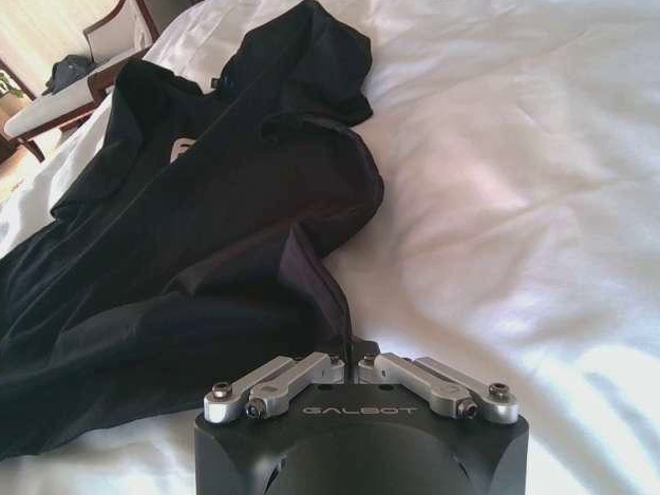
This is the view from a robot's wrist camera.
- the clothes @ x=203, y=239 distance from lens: 37 cm
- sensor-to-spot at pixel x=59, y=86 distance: 338 cm
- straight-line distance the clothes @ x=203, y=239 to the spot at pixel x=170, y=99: 35 cm
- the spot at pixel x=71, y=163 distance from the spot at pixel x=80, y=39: 358 cm
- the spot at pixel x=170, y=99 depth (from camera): 62 cm
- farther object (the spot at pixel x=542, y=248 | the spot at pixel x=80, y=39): the spot at pixel x=80, y=39
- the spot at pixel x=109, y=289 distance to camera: 36 cm
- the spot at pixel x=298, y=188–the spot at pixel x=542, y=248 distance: 21 cm
